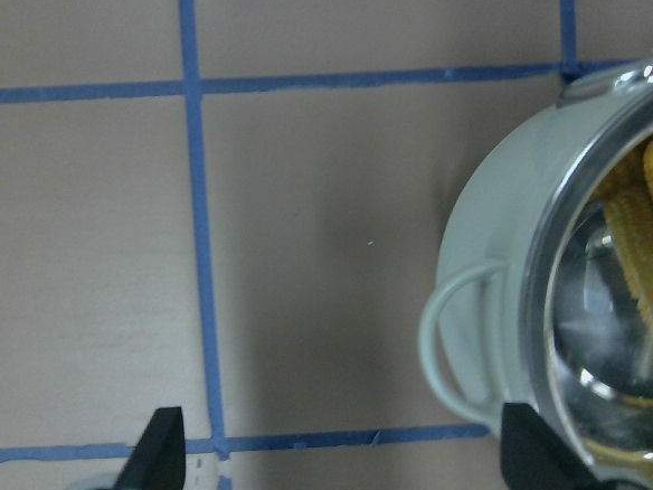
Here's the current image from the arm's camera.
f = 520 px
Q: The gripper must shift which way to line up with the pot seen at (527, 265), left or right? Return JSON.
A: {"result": "right"}
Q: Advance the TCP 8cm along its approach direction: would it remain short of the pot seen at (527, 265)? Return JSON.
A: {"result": false}
